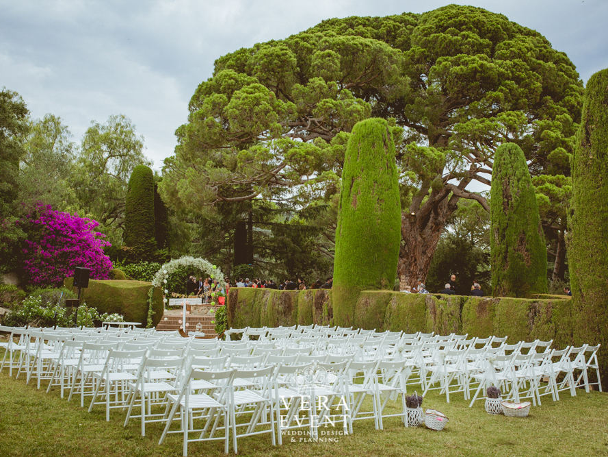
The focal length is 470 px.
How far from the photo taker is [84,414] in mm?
4466

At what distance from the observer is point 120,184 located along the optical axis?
2593 cm

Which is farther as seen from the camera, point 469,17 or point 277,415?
point 469,17

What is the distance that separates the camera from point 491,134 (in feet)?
57.2

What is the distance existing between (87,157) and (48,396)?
22.5 meters

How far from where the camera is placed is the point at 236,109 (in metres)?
18.4

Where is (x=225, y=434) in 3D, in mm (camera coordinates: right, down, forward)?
(-648, 1700, 3874)

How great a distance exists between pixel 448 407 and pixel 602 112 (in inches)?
208

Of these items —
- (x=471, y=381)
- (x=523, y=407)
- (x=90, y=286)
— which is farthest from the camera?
(x=90, y=286)

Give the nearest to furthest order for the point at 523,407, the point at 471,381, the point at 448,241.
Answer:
1. the point at 523,407
2. the point at 471,381
3. the point at 448,241

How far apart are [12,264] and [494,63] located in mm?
18845

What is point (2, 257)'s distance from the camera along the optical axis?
43.9 ft

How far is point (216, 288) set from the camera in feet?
57.1

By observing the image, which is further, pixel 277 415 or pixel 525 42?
pixel 525 42

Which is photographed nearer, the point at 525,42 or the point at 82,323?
the point at 82,323

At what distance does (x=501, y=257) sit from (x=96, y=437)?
8228 mm

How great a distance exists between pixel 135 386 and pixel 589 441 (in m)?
3.99

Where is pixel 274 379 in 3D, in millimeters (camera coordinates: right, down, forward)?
(-243, 1255, 3886)

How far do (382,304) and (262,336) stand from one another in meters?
3.37

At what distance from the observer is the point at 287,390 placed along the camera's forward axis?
439cm

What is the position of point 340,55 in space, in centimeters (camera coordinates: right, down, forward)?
(162, -753, 2039)

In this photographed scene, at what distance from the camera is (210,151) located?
21.4m

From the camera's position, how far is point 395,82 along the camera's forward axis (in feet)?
67.0
